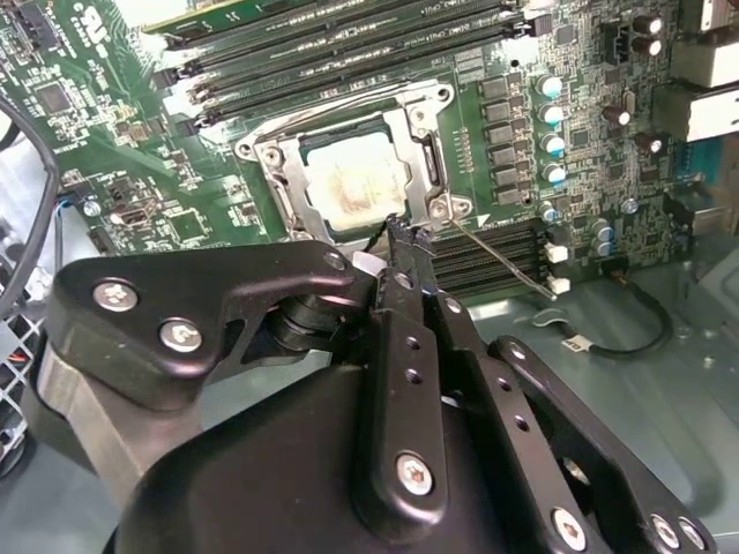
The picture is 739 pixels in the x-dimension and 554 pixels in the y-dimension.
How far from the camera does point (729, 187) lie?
20.1 cm

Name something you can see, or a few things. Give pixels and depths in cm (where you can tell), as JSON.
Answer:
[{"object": "cpu cover", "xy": [280, 174], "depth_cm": 21.7}, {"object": "thin wire locking lever", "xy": [499, 256]}]

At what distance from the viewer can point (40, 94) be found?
20.1 cm

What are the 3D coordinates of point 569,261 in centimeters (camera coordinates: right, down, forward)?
(10.8, -0.7, 24.3)

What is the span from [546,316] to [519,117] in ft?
0.34

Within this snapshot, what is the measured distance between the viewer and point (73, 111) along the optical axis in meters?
0.20

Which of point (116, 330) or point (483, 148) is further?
point (483, 148)

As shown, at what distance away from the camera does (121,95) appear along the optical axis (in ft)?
0.66

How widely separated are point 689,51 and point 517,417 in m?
0.18

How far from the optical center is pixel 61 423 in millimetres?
74

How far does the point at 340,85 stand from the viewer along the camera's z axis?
0.20 metres

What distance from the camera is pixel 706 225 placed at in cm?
20.8

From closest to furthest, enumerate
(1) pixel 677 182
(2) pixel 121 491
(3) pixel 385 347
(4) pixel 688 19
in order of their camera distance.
(2) pixel 121 491
(3) pixel 385 347
(4) pixel 688 19
(1) pixel 677 182

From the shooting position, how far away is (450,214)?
0.748 feet

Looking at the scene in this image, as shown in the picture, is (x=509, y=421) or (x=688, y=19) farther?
(x=688, y=19)

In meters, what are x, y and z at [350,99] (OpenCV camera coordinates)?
(-0.007, -0.077, 0.201)

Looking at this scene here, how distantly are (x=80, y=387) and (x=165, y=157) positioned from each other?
17.4 cm

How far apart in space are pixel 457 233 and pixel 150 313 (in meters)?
0.19
